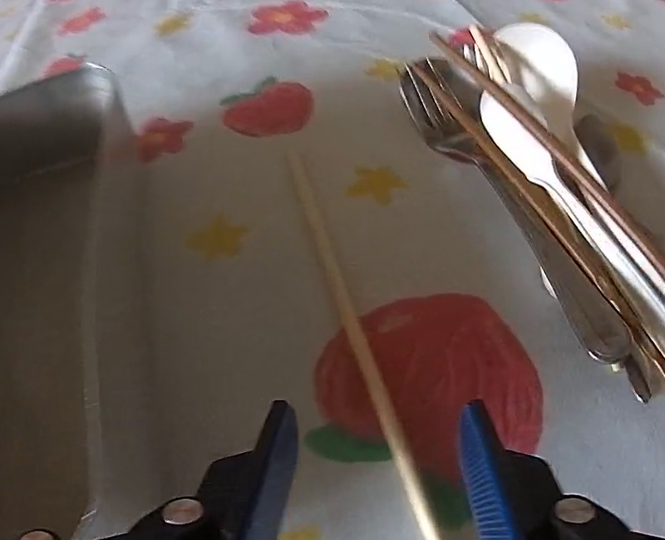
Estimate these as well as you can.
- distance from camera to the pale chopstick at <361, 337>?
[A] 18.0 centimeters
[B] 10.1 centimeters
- A
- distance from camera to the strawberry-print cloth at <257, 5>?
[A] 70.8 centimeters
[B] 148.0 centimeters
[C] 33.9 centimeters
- C
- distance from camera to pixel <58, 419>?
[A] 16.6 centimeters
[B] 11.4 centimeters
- A
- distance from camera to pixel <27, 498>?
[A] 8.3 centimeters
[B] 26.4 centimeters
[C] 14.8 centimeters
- C
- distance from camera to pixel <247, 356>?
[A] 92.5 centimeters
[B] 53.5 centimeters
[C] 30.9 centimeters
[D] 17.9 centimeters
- D
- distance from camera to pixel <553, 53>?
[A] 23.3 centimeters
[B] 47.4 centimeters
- A
